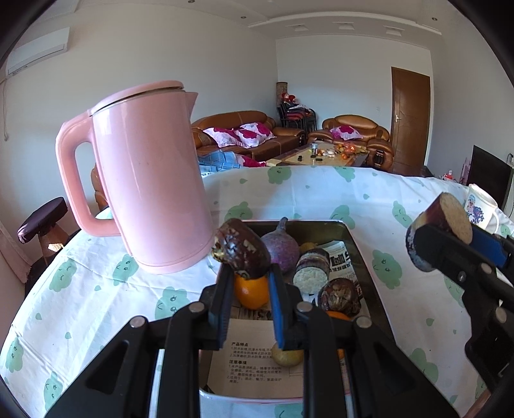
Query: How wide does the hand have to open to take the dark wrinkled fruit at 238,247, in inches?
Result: I'd put it at 0.9 in.
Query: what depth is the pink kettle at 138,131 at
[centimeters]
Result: Depth: 15.7 cm.
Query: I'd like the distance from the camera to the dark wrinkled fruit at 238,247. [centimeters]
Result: 10.2 cm, roughly.
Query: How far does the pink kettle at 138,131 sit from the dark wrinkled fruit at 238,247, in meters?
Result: Approximately 0.156 m.
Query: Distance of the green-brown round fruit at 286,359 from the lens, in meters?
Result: The depth is 0.123 m.
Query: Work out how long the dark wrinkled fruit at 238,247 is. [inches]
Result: Somewhere around 1.4 in.
